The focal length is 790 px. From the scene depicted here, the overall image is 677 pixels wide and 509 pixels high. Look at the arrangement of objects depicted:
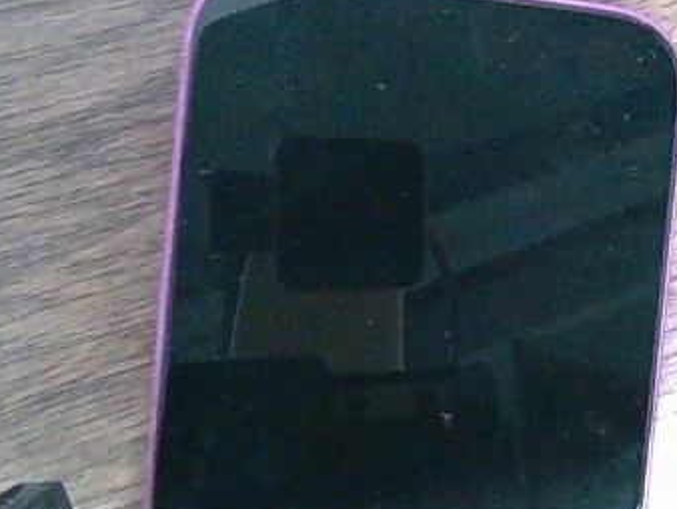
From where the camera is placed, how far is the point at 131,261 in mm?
116

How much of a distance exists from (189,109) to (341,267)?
3.0 centimetres

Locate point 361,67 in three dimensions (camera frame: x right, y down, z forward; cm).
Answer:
(0.3, -2.6, 10.9)

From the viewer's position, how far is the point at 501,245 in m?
0.111

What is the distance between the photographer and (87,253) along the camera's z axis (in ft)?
0.379

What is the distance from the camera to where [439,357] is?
4.42 inches

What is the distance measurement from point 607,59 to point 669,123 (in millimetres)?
13

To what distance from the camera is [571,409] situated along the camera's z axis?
0.113 m

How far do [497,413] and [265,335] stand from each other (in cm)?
3.5

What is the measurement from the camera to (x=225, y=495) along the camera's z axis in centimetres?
11.2

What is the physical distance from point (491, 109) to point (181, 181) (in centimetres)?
4.4

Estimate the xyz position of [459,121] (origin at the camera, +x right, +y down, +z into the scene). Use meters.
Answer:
(0.017, -0.019, 0.110)

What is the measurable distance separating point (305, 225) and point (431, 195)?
0.018 metres

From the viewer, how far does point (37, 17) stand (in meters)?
0.113

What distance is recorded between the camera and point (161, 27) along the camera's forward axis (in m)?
0.113

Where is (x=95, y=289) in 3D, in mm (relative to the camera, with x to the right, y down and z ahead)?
(-34, 5, 116)

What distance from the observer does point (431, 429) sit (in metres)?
0.113
